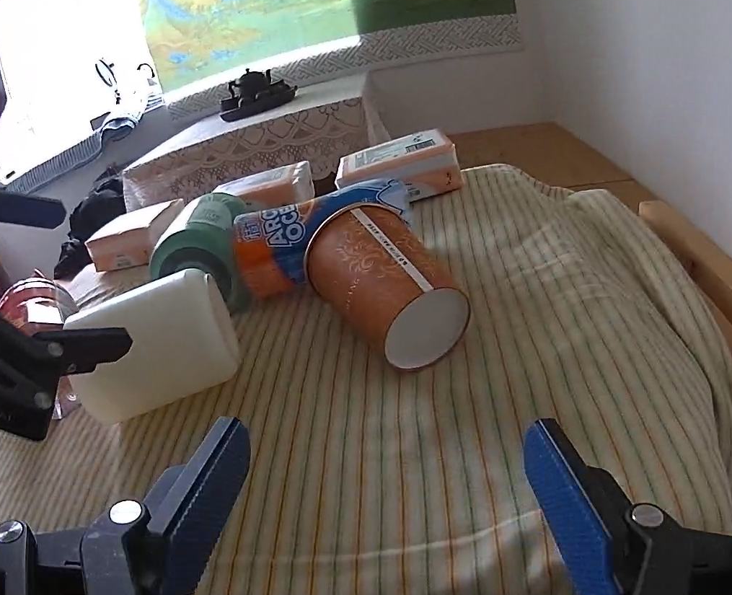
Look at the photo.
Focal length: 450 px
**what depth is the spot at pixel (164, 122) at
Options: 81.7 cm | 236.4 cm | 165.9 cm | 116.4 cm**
165.9 cm

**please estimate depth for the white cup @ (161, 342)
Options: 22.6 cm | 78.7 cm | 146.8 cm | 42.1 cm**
22.6 cm

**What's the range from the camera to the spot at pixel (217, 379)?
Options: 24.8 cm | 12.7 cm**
24.8 cm

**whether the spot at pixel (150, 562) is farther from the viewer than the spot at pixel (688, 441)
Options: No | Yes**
No

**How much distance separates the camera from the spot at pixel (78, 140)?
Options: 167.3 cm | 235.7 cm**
167.3 cm

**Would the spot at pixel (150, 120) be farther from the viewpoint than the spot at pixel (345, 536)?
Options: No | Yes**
Yes

